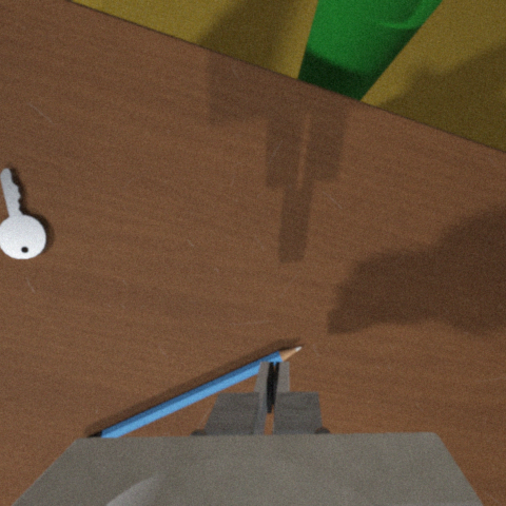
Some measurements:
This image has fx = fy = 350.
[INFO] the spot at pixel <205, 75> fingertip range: 0.16 m
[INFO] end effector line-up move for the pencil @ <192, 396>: Left: 0.05 m / down: 0.03 m
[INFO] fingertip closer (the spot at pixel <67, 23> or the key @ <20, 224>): The key @ <20, 224>
